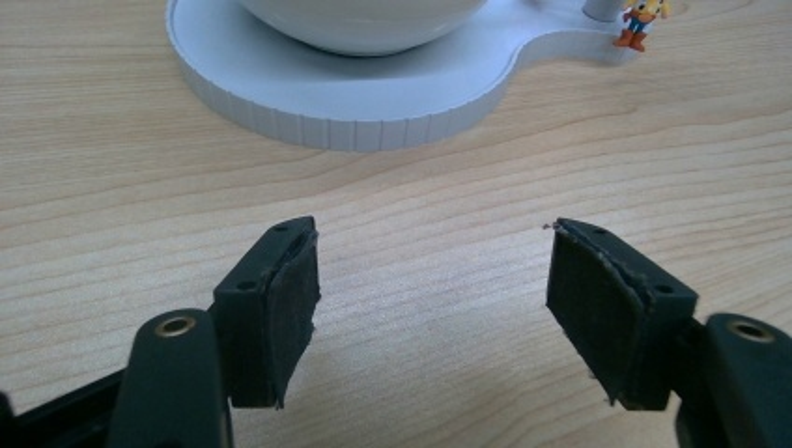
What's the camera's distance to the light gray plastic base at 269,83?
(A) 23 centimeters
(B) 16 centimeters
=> B
